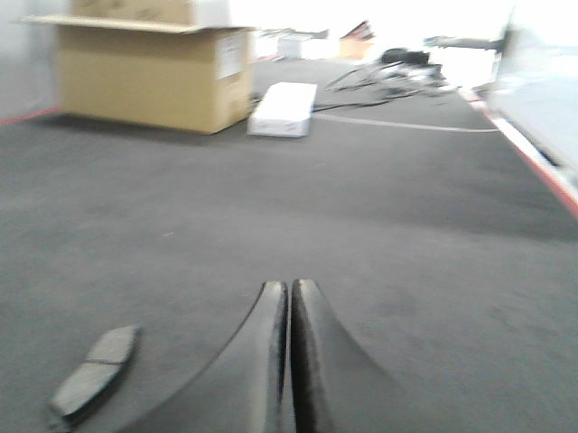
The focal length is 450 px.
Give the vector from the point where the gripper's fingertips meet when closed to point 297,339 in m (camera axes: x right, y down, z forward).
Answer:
(0.002, 0.001, -0.021)

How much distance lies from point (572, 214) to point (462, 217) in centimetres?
20.6

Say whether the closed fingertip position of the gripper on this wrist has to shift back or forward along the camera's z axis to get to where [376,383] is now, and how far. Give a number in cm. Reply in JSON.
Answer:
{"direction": "back", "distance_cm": 4.9}

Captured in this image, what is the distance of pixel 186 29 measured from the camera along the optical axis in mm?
979

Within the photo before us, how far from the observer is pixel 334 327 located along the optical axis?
0.091 m

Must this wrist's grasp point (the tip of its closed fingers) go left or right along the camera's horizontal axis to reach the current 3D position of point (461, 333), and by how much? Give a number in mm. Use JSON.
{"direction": "right", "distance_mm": 181}

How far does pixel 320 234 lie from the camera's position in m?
0.658

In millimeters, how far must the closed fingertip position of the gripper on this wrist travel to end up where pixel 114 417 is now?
306

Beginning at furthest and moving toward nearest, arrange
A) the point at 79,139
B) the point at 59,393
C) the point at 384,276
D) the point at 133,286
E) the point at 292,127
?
the point at 292,127 → the point at 79,139 → the point at 384,276 → the point at 133,286 → the point at 59,393

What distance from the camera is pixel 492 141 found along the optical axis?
1.222m

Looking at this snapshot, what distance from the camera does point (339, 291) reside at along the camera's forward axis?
524 millimetres

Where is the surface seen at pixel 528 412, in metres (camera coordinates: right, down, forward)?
(0.202, 0.178, 0.377)

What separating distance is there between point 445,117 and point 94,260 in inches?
49.71

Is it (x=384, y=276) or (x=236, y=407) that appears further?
(x=384, y=276)

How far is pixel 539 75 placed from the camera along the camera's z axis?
4.015 ft

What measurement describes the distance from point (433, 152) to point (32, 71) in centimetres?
113.5

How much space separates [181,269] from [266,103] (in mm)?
842

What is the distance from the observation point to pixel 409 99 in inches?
71.13

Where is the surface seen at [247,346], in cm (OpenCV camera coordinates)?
(-0.7, 2.7, 8.3)

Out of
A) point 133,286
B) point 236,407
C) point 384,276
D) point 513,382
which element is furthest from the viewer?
point 384,276

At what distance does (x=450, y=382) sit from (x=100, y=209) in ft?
1.801

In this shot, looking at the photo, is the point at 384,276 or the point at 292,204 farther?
the point at 292,204

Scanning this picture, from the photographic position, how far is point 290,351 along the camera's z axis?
0.115m

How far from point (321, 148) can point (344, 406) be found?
40.76 inches

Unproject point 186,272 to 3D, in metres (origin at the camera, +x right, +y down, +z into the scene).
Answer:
(-0.124, 0.088, 0.547)

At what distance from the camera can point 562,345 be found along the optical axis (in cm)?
45.8
